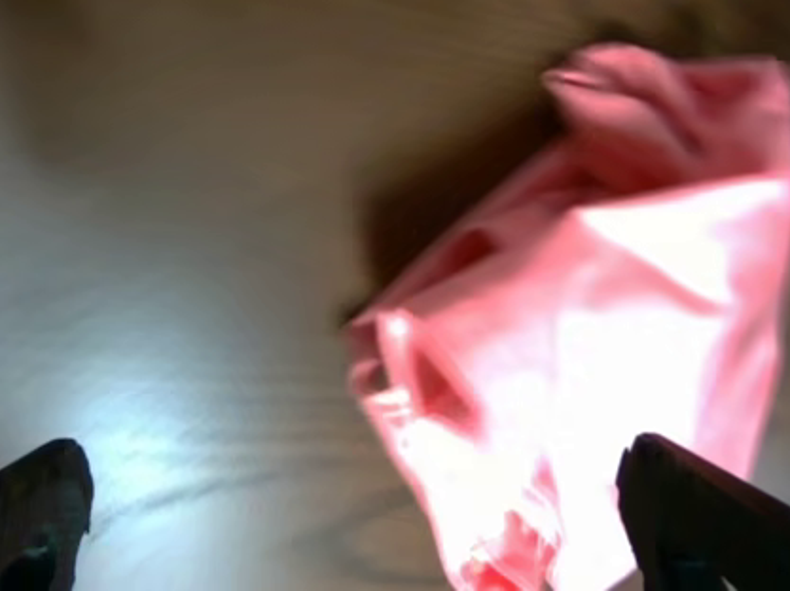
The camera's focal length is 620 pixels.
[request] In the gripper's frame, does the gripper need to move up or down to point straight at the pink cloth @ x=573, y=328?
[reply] down
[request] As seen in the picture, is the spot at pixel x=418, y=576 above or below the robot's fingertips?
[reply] below
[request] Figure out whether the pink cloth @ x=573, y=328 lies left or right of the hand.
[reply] right
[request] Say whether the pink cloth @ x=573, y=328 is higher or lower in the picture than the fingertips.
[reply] higher
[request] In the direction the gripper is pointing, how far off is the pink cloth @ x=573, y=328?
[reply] 3.9 in
